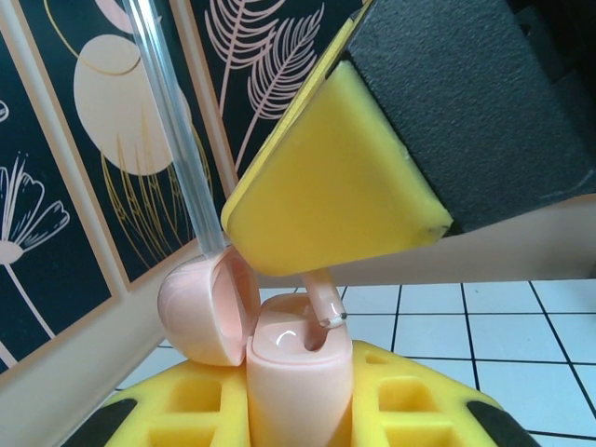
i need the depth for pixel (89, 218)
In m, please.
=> Depth: 0.577 meters.
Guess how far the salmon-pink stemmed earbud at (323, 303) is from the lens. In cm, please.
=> I'd say 7.7 centimeters.
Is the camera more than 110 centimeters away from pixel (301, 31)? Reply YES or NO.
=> NO
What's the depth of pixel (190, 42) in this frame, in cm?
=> I'd say 70.3 centimeters.
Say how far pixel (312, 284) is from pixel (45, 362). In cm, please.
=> Somewhere around 56.5 centimeters.
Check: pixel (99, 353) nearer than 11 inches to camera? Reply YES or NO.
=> NO
